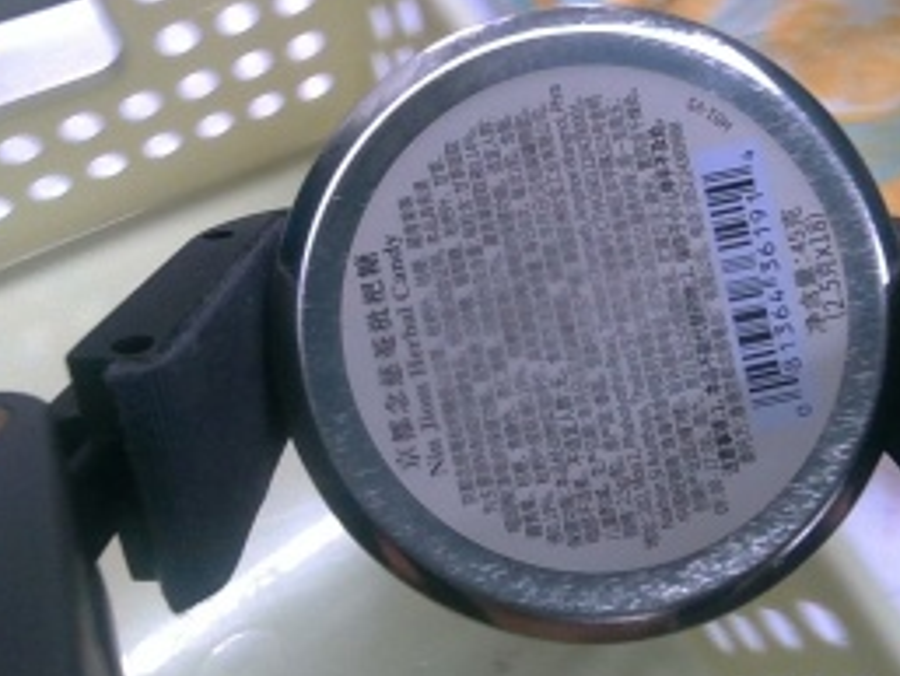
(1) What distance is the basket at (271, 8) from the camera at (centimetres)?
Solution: 18.7 cm or so.
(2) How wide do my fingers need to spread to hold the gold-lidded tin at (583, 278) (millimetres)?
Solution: Around 71 mm across.
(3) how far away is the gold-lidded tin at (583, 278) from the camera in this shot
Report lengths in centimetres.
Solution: About 8.8 cm from the camera.
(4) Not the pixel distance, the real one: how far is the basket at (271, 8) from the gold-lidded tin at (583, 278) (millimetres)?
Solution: It's about 141 mm.
